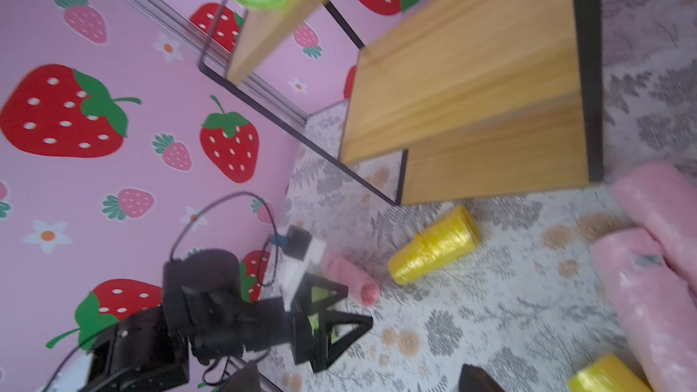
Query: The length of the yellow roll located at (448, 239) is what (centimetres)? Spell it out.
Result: Fourteen centimetres
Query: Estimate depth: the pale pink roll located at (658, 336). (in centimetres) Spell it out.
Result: Twenty-three centimetres
